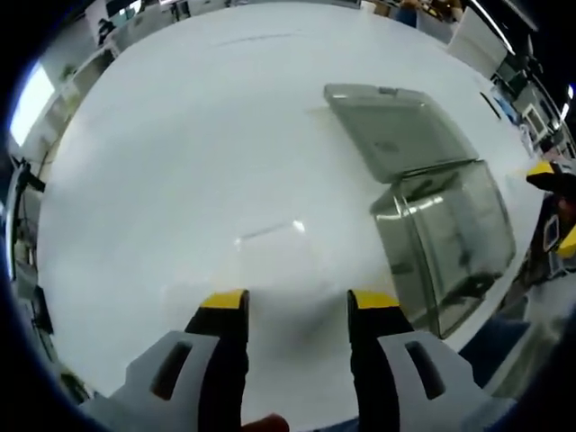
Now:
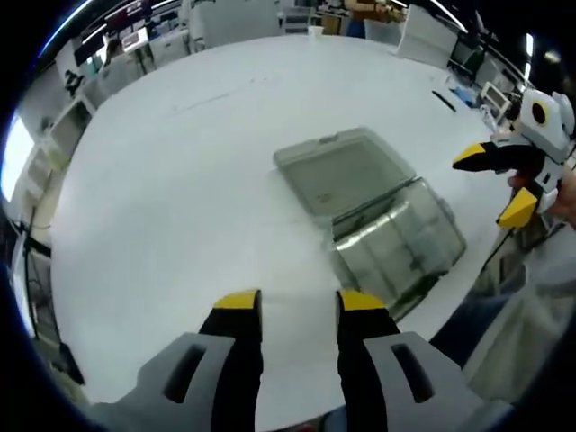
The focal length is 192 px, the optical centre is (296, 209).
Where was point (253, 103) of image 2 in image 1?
[299, 46]
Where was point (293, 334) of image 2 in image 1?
[314, 327]
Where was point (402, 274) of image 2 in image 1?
[450, 267]
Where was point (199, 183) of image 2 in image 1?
[221, 109]
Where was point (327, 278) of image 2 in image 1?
[373, 254]
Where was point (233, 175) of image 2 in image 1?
[267, 105]
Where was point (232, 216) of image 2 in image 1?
[257, 149]
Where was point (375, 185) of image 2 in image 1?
[436, 154]
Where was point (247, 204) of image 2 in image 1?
[280, 139]
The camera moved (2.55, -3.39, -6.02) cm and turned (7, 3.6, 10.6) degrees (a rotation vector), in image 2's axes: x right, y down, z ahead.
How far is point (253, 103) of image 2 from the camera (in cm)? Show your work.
Same point in image 1: (299, 46)
Lens distortion: too large to triangulate
Estimated depth ≈ 34.1 cm
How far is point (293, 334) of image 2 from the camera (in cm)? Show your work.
Same point in image 1: (314, 327)
Lens distortion: too large to triangulate
Estimated depth ≈ 17.0 cm
